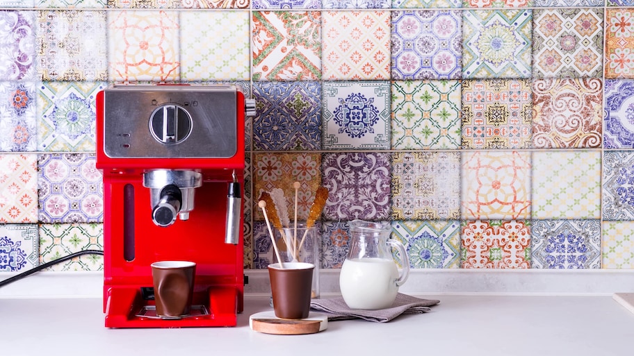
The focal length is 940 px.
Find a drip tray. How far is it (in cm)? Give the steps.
Pixel: (153, 313)
Edges: (135, 314), (208, 312)
Apparent span = √((208 − 135)² + (314 − 312)²) = 73 px
Real span ≈ 9.3 cm
Distance from the camera = focal length × real span ÷ apparent span = 940 × 9.3 ÷ 73 = 119.8 cm
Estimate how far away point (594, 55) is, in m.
1.379
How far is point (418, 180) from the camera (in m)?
1.372
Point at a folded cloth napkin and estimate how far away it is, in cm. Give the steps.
Pixel: (372, 315)
Edges: (312, 308), (439, 301)
Apparent span = √((439 − 312)² + (308 − 301)²) = 127 px
Real span ≈ 16.2 cm
Distance from the camera = focal length × real span ÷ apparent span = 940 × 16.2 ÷ 127 = 119.9 cm
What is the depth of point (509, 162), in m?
1.376
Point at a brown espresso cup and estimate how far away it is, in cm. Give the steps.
Pixel: (173, 287)
Edges: (172, 316), (174, 261)
Apparent span = √((174 − 172)² + (316 − 261)²) = 55 px
Real span ≈ 6.8 cm
Distance from the camera = focal length × real span ÷ apparent span = 940 × 6.8 ÷ 55 = 116.2 cm
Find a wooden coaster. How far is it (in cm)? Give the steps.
Pixel: (287, 325)
Edges: (249, 323), (327, 325)
Apparent span = √((327 − 249)² + (325 − 323)²) = 78 px
Real span ≈ 9.3 cm
Distance from the camera = focal length × real span ÷ apparent span = 940 × 9.3 ÷ 78 = 112.1 cm
